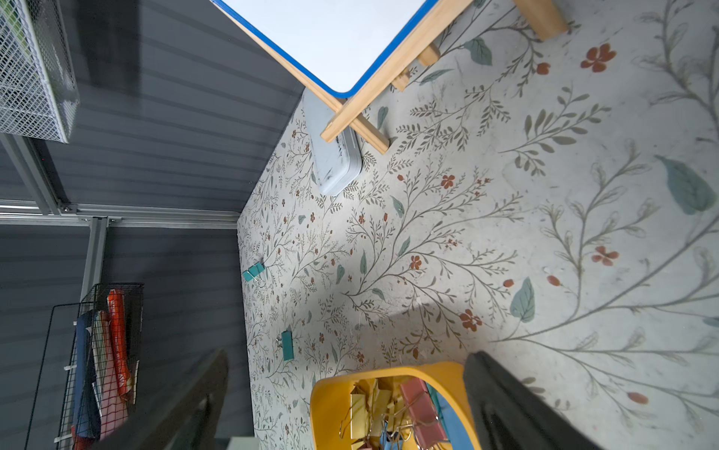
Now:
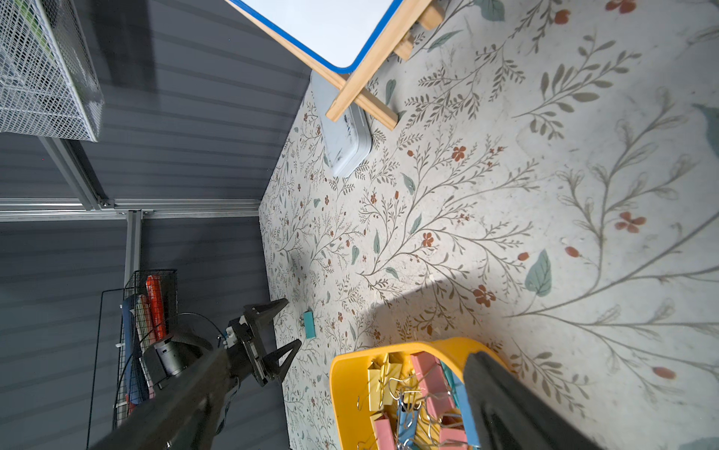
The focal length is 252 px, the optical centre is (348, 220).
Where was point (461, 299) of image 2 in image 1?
[448, 323]
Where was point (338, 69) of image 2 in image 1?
[336, 93]
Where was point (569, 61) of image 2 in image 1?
[550, 108]
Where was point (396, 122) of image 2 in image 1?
[387, 146]
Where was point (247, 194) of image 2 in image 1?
[226, 206]
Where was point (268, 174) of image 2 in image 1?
[250, 187]
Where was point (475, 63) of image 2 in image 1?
[464, 100]
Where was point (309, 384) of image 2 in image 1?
[284, 410]
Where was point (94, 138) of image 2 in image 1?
[65, 139]
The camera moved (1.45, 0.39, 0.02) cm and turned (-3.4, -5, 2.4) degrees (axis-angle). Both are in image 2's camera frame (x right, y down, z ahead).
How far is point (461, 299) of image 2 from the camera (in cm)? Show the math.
Match in image 1: (448, 323)
Lens distortion: small
With the camera's turn undone = (448, 323) rotated by (3.4, 5, -2.4) degrees = (476, 305)
Disparity in x = 476 - 461 = 15 px
Pixels from centre = 476 - 348 = 128 px
Depth = (focal length * move right - pixels from centre * move ahead) / disparity = (252 * 1.45 - 128 * 0.02) / 15 = (365.4 - 2.56) / 15 = 362.84 / 15 = 24.2 cm
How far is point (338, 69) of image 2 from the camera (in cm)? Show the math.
Match in image 1: (336, 93)
Lens distortion: small, but non-square pixels can throw off triangulation
Depth: about 24.5 cm
